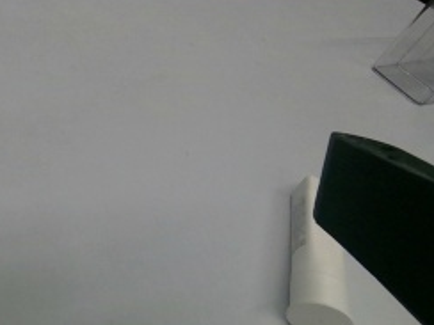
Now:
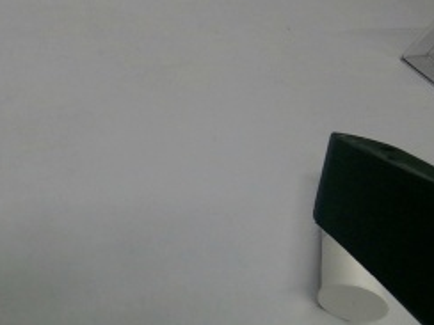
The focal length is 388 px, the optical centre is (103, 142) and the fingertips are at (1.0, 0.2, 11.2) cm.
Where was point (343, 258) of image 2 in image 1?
[311, 275]
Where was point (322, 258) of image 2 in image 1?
[291, 275]
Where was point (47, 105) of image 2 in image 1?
[22, 119]
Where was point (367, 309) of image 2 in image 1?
out of view
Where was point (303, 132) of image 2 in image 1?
[279, 143]
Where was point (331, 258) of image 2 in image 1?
[299, 275]
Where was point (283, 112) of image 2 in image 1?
[260, 123]
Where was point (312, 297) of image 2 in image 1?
[281, 315]
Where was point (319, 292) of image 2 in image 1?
[287, 309]
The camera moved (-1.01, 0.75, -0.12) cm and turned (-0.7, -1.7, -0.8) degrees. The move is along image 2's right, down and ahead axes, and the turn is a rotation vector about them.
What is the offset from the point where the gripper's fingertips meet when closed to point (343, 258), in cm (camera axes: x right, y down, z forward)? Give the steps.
Same point in image 1: (311, 275)
Lens distortion: small
Corrected for the turn = (311, 275) rotated by (0.7, 1.7, 0.8) degrees = (323, 275)
Disparity in x = 323 − 343 = -20 px
Pixels from centre = 323 − 103 = 220 px
Depth = (focal length × move right − pixels from centre × move ahead) / disparity = (388 × (-1.01) − 220 × (-0.12)) / (-20) = (-391.88 − (-26.4)) / (-20) = -365.48 / (-20) = 18.3 cm
Right of the camera ≈ 11.5 cm
Down from the camera ≈ 5.6 cm
From the fingertips = (right, down, depth) − fingertips = (11.5, 5.6, 18.3) − (1.0, 0.2, 11.2) = (10.5, 5.4, 7.1) cm
Between the fingers? no
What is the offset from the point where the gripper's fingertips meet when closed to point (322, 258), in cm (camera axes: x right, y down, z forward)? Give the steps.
Same point in image 1: (291, 275)
Lens distortion: small
Corrected for the turn = (291, 275) rotated by (0.7, 1.7, 0.8) degrees = (303, 274)
Disparity in x = 303 − 322 = -19 px
Pixels from centre = 303 − 103 = 200 px
Depth = (focal length × move right − pixels from centre × move ahead) / disparity = (388 × (-1.01) − 200 × (-0.12)) / (-19) = (-391.88 − (-24)) / (-19) = -367.88 / (-19) = 19.4 cm
Right of the camera ≈ 11.1 cm
Down from the camera ≈ 5.9 cm
From the fingertips = (right, down, depth) − fingertips = (11.1, 5.9, 19.4) − (1.0, 0.2, 11.2) = (10.1, 5.7, 8.2) cm
Between the fingers? no
